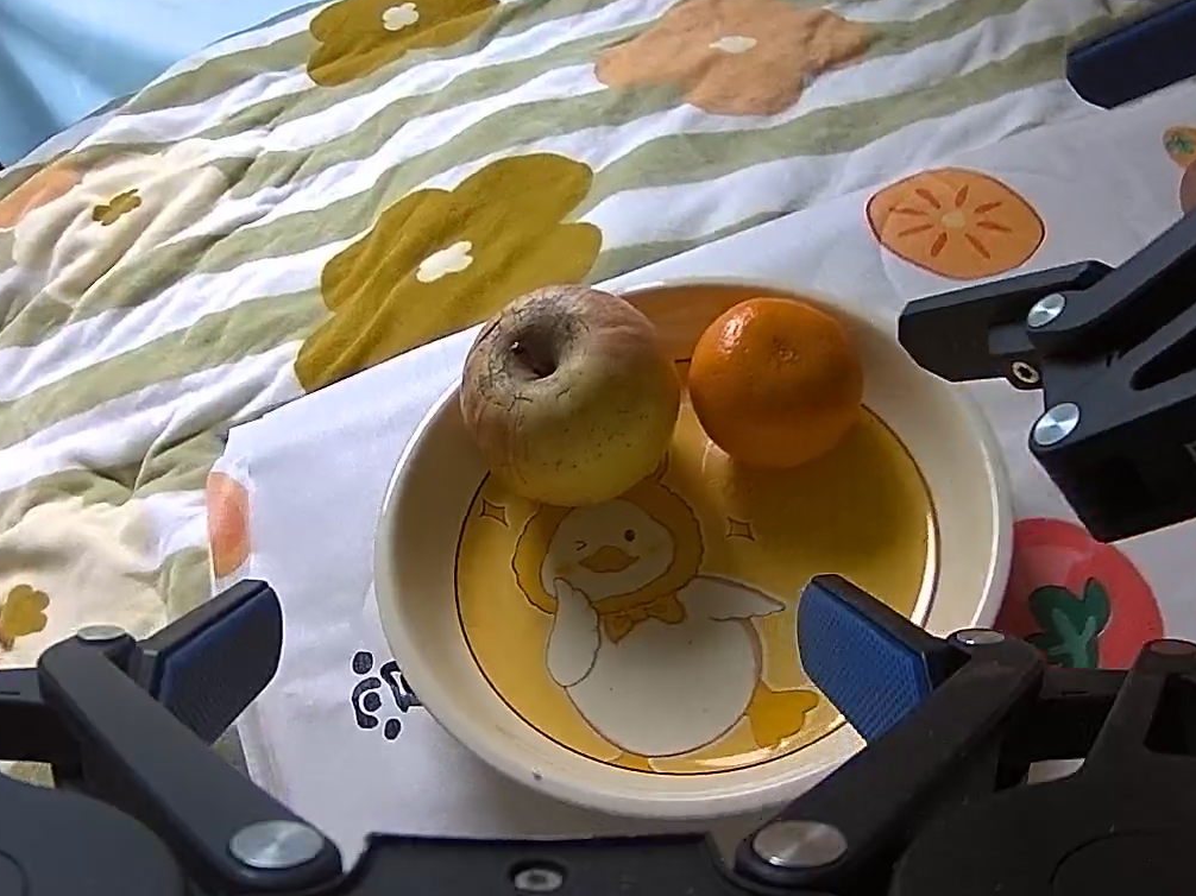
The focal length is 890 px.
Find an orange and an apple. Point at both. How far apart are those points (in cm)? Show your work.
Orange: at (774, 377), depth ~ 27.2 cm
Apple: at (568, 383), depth ~ 26.7 cm
Difference across the image ~ 6.5 cm
Depth difference = 27.2 - 26.7 = 0.5 cm
Distance = sqrt(difference across the image**2 + depth difference**2) = sqrt(6.5**2 + 0.5**2) = 6.5 cm
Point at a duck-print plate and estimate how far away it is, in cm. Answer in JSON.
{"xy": [609, 651], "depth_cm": 26.8}
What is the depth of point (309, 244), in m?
0.82
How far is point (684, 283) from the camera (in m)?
0.33
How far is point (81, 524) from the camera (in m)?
0.63
